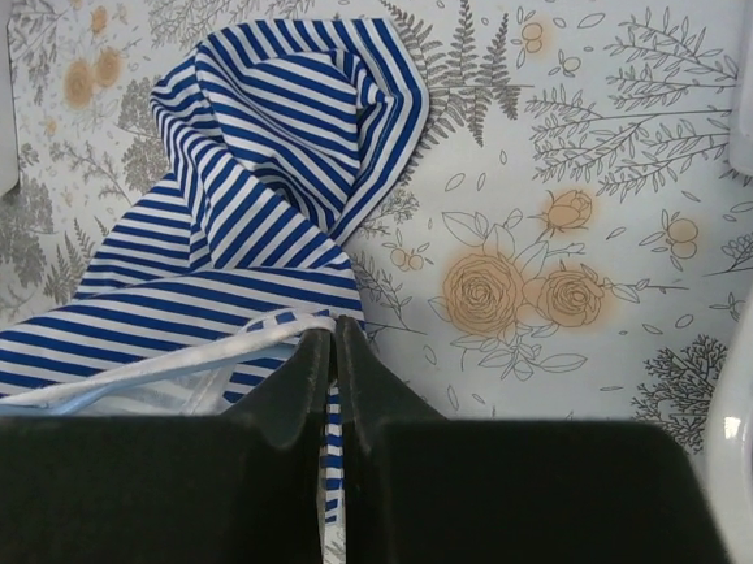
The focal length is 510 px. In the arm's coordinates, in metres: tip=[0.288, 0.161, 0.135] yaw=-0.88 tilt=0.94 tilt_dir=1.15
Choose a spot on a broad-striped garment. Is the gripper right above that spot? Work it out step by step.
Broad-striped garment: pixel (290, 121)
Spot straight below the gripper: (470, 289)
Offset right in the picture ≈ -0.091 m
Offset up in the picture ≈ 0.088 m
Picture right, in the arm's axes = (cos(yaw), sin(yaw)) = (cos(-0.88), sin(-0.88)) = (0.637, -0.771)
Picture up, in the arm's axes = (-sin(yaw), cos(yaw)) = (0.771, 0.637)
Move = offset right · picture right + offset up · picture up = -0.091 · (0.637, -0.771) + 0.088 · (0.771, 0.637) = (0.010, 0.126) m
Target = tip + move = (0.288, 0.161) + (0.010, 0.126) = (0.298, 0.287) m
Distance to move = √(0.010² + 0.126²) = 0.126 m
Lined up (within 0.02 m)? 0.126 ≥ 0.02, so no
